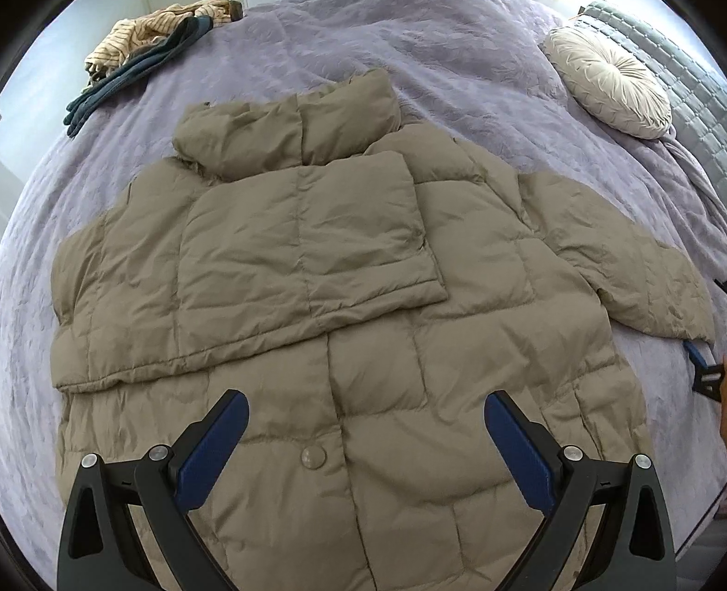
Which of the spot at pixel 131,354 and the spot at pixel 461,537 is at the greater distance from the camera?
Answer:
The spot at pixel 131,354.
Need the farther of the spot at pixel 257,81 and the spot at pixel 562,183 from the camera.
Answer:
The spot at pixel 257,81.
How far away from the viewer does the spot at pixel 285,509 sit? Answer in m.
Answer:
0.124 metres.
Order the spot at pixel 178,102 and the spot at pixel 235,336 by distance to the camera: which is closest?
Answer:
The spot at pixel 235,336.
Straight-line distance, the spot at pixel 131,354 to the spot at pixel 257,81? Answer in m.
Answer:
0.448 metres.
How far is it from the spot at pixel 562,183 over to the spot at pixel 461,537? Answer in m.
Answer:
0.334 metres.
